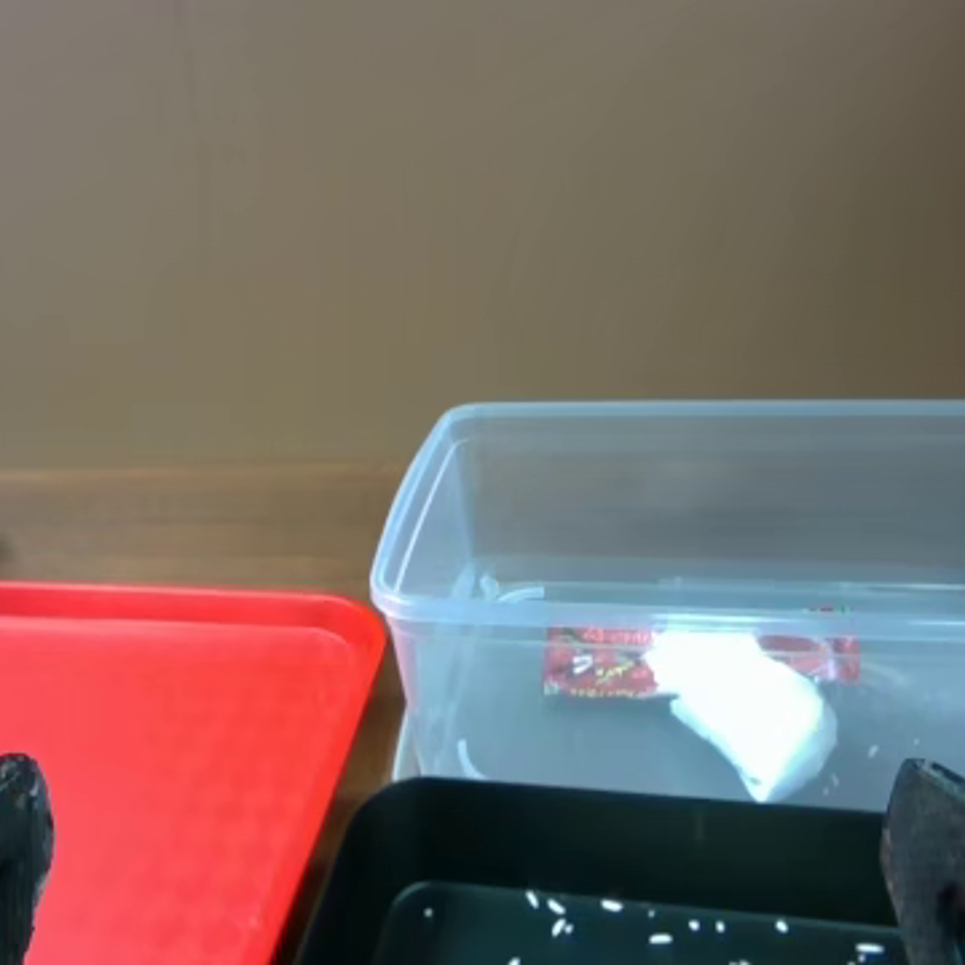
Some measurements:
What is the up/down distance the TCP must travel in the tool frame to align with the black tray seen at [690, 872]?
Options: up by 166 mm | down by 166 mm
down by 166 mm
hmm, the tub seen at [797, 430]... left of my hand or right?
Options: left | right
right
To get my fingers lined up with the black tray seen at [690, 872], which way and how far do I move sideways?
Options: right by 74 mm | left by 74 mm
right by 74 mm
Is the gripper going to be short of the black tray seen at [690, 872] even after moving 100 mm in the direction it points?
Options: Yes | No
Yes
